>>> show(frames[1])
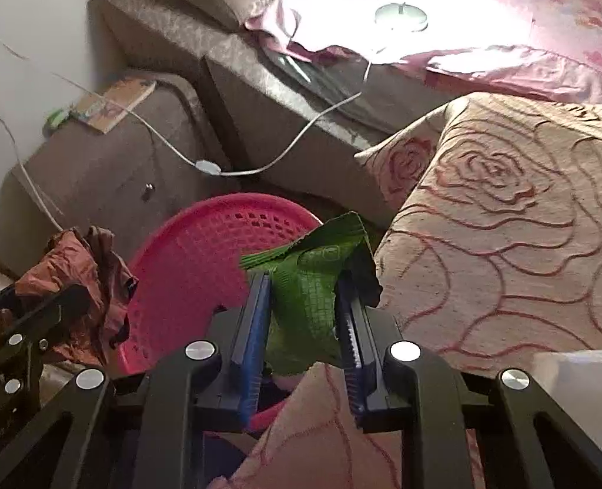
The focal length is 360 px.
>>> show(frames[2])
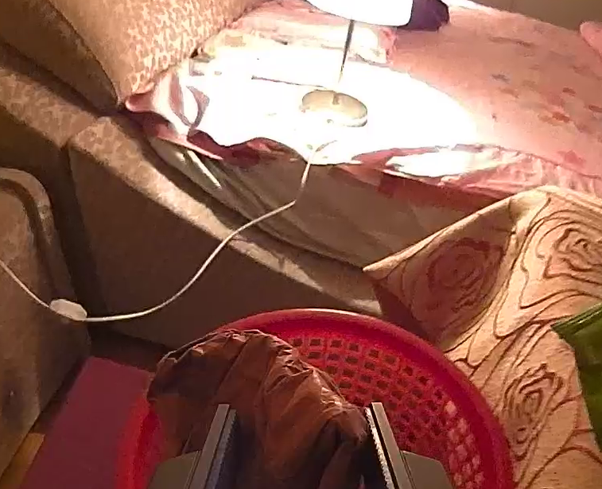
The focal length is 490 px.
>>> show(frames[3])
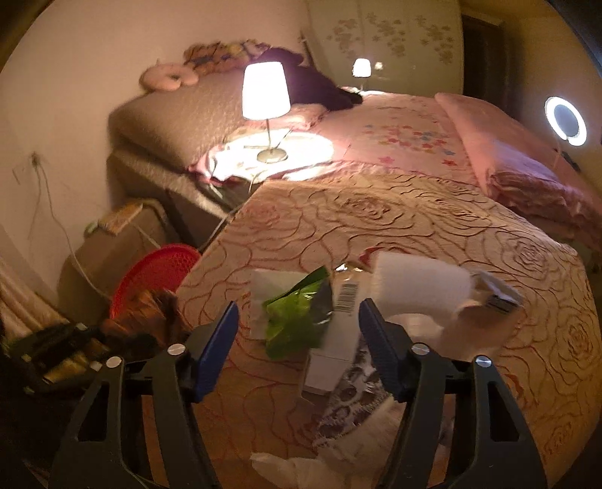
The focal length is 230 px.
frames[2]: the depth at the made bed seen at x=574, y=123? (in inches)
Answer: That's 35.0 inches.
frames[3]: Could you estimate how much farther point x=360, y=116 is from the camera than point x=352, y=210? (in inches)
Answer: Roughly 32.2 inches.
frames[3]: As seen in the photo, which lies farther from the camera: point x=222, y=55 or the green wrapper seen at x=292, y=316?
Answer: It's point x=222, y=55.
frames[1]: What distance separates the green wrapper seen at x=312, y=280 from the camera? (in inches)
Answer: Maybe 4.4 inches.
